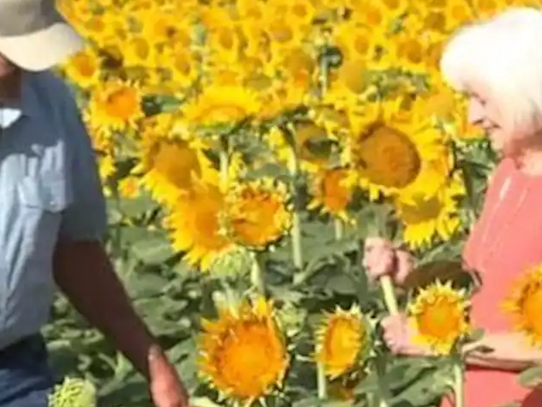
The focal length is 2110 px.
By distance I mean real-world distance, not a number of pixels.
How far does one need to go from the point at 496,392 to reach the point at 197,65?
4721 mm

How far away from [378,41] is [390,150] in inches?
167

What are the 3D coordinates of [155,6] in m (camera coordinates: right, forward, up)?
(-0.75, 13.76, 1.28)

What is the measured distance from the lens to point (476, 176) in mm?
5290

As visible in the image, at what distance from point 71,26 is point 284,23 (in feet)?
19.0

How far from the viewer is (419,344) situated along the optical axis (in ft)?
10.0

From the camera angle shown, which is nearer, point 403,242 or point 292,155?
point 403,242

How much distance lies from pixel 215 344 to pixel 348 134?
1.80 metres

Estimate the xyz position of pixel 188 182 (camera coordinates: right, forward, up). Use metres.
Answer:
(-0.19, 4.81, 0.05)

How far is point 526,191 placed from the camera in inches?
137

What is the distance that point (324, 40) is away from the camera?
8460mm

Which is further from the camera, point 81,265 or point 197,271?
point 197,271

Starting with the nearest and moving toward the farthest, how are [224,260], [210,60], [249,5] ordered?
1. [224,260]
2. [210,60]
3. [249,5]

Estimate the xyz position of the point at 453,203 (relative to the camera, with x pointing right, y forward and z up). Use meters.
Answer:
(0.38, 4.41, 0.00)

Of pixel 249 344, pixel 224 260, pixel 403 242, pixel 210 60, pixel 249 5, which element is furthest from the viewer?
pixel 249 5

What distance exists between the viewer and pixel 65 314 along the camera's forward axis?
5.47 meters

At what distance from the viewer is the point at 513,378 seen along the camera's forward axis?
3425mm

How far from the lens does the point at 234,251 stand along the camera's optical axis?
335 cm

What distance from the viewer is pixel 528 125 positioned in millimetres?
3408

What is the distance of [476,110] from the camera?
11.3 feet

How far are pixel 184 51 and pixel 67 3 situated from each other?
5.71 m

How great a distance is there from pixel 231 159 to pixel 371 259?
1870mm

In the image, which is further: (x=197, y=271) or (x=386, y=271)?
(x=197, y=271)
